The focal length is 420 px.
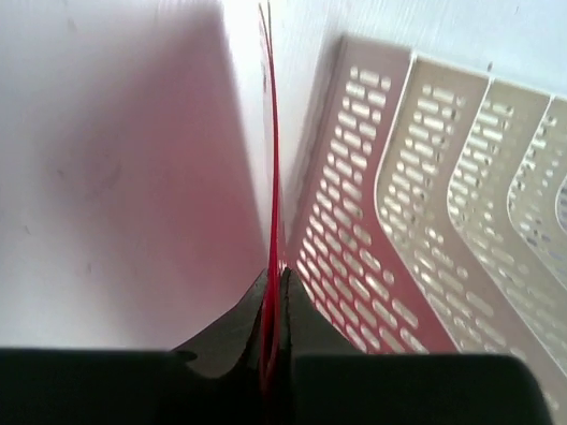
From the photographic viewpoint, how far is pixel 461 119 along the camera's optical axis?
34.2cm

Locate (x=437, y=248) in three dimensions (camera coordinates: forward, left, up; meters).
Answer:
(0.357, -0.133, -0.031)

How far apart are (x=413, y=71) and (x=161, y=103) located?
0.226 m

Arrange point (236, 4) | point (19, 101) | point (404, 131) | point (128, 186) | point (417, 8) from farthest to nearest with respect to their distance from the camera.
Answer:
point (404, 131) → point (417, 8) → point (128, 186) → point (236, 4) → point (19, 101)

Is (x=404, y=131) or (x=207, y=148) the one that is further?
(x=404, y=131)

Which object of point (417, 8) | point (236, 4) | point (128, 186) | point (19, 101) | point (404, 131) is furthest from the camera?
point (404, 131)

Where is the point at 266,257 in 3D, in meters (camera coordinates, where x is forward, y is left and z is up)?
(0.420, 0.016, -0.045)

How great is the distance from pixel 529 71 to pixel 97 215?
0.458 metres

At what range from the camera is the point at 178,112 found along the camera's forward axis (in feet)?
1.062

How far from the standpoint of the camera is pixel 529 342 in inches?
10.99

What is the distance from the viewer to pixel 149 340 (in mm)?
408

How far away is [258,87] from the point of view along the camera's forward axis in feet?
1.116

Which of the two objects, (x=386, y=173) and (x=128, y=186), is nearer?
(x=128, y=186)

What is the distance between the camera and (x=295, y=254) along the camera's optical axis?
414mm

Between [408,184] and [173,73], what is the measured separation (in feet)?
0.747

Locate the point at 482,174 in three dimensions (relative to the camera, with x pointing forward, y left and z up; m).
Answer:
(0.415, -0.200, 0.038)

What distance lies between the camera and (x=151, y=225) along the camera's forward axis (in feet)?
1.167

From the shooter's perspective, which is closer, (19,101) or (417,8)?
(19,101)

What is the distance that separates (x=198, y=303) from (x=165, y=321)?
3.5 centimetres

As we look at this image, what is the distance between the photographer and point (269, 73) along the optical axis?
33.8 centimetres

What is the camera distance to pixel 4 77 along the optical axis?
27.2 centimetres

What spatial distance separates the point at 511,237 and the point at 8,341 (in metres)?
0.450

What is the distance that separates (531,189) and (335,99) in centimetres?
25.3
